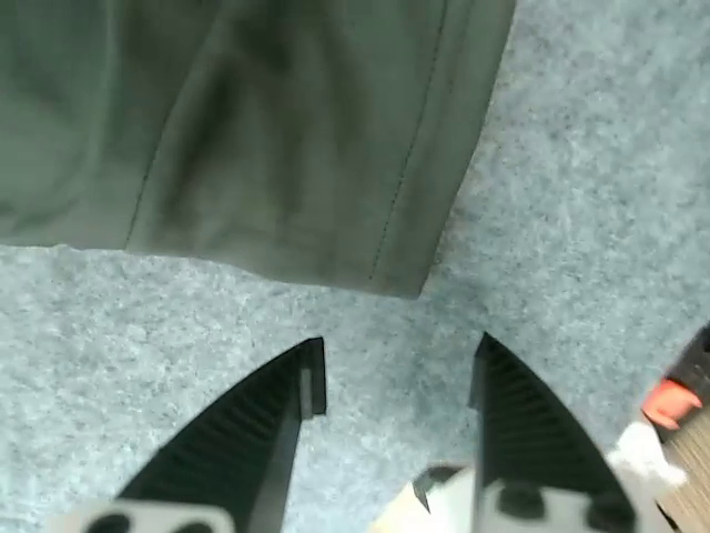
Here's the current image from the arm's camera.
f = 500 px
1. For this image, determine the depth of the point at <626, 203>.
6.6 in
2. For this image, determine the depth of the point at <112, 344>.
7.1 in
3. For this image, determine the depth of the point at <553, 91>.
5.9 in
